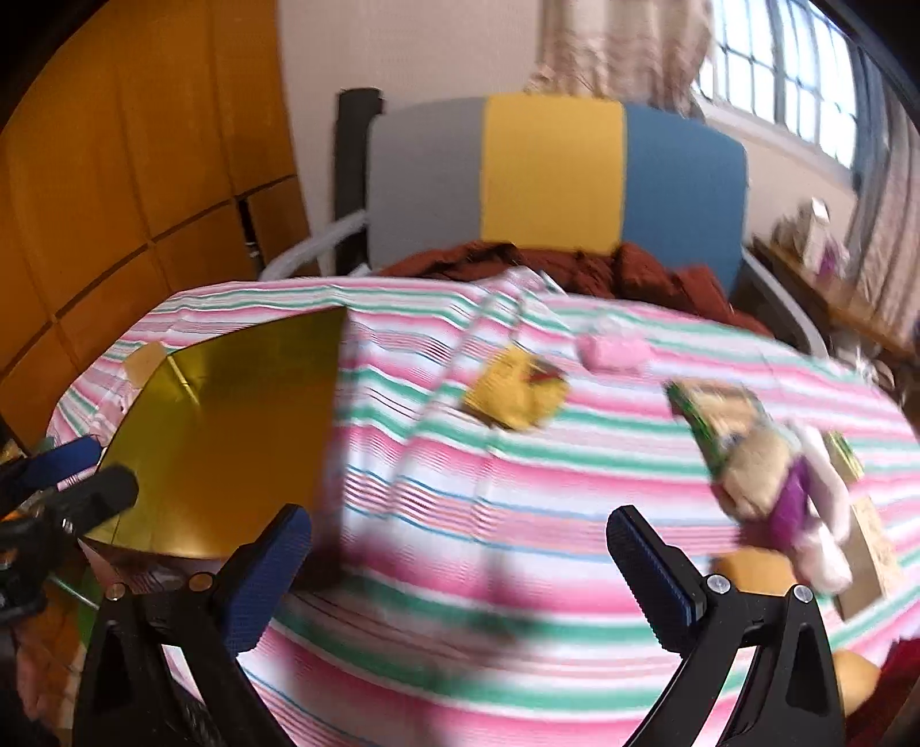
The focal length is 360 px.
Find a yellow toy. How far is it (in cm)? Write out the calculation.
Location: (515, 394)
Edge pixels: (481, 372), (555, 414)
Size in the image = √((555 − 481)² + (414 − 372)²) = 85 px
Actual size ≈ 6.7 cm
Distance from the camera = focal length × actual size / size in the image = 360 × 6.7 / 85 = 28.4 cm
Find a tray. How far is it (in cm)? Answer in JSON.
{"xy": [230, 437], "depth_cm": 29.7}
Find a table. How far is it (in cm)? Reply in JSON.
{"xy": [518, 518], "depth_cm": 22.8}
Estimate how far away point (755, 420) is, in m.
0.254
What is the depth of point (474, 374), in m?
0.330
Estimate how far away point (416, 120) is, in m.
0.789
